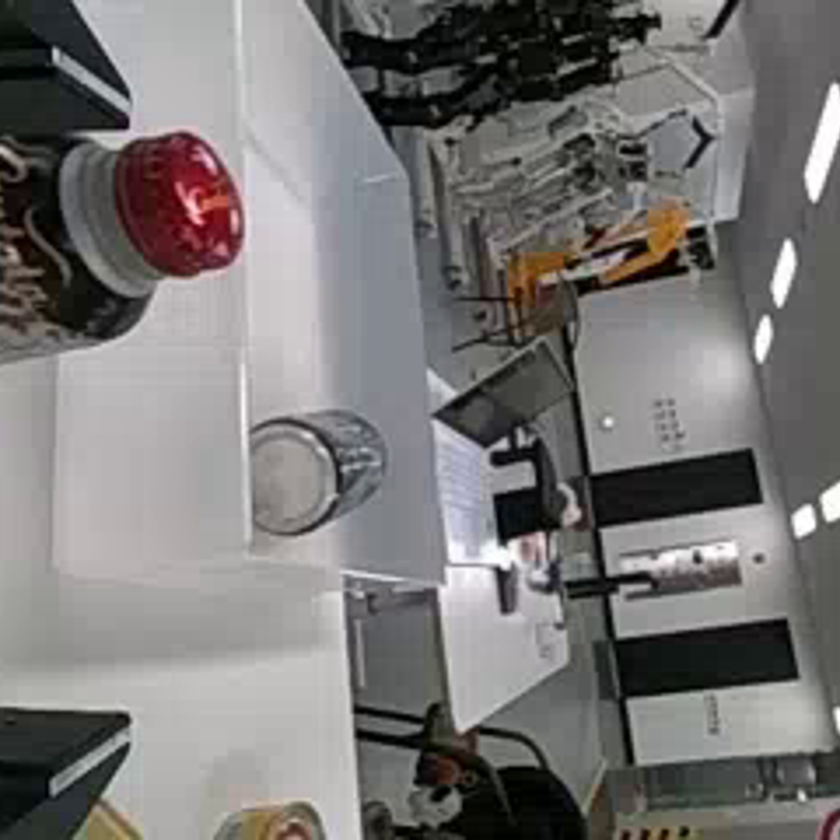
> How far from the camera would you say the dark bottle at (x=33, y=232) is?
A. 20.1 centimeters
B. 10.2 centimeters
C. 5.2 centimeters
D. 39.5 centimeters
A. 20.1 centimeters
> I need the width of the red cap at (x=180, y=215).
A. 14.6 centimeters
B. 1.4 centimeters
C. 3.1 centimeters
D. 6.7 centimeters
C. 3.1 centimeters
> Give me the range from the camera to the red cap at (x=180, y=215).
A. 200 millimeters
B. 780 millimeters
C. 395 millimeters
A. 200 millimeters
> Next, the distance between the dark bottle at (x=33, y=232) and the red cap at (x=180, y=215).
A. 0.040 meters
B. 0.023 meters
A. 0.040 meters
